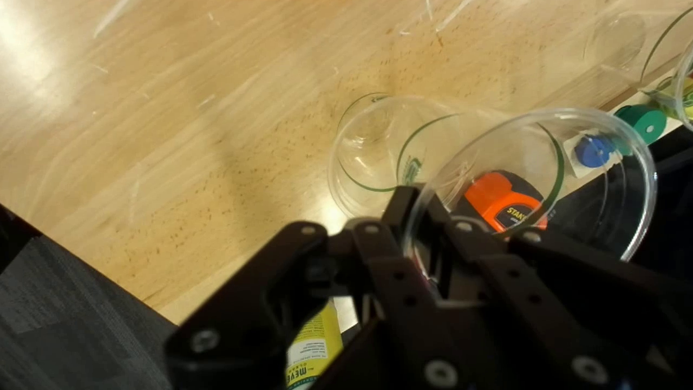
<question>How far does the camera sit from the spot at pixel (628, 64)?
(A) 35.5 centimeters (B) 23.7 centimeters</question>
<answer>A</answer>
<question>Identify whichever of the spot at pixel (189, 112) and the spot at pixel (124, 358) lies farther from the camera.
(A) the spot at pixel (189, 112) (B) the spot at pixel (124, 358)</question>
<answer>B</answer>
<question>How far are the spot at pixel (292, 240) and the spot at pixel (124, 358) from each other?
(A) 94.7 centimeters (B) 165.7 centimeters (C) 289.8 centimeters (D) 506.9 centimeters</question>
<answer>B</answer>
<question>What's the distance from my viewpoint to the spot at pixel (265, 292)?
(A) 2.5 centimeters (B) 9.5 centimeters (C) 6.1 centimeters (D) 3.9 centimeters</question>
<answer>B</answer>
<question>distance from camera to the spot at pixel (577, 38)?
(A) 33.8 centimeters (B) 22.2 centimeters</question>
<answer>A</answer>
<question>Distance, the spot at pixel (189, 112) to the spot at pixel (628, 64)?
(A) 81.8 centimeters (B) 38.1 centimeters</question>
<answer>B</answer>
